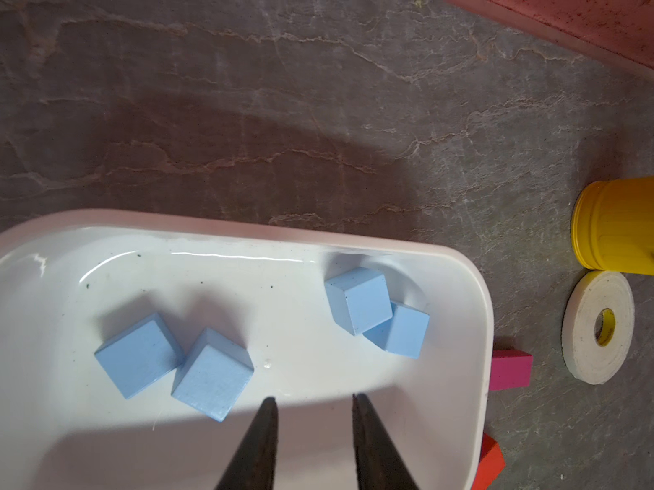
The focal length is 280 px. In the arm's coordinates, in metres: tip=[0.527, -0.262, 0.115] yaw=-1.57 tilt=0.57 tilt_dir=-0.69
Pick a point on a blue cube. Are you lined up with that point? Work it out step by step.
Blue cube: pixel (141, 353)
Where the gripper would land: (261, 328)
Error right in the image ≈ -0.064 m
Error up in the image ≈ -0.001 m
Image right, in the arm's axes = (cos(yaw), sin(yaw)) = (cos(-1.57), sin(-1.57)) = (0.001, -1.000)
Image up, in the arm's axes = (-sin(yaw), cos(yaw)) = (1.000, 0.001)
Move = error right × image right + error up × image up = -0.064 × (0.001, -1.000) + (-0.001) × (1.000, 0.001) = (-0.001, 0.064) m
Goal = tip + move = (0.527, -0.262) + (-0.001, 0.064) = (0.526, -0.198) m
Distance to move = √((-0.001)² + 0.064²) = 0.064 m
Lined up (within 0.02 m)? 0.064 ≥ 0.02, so no
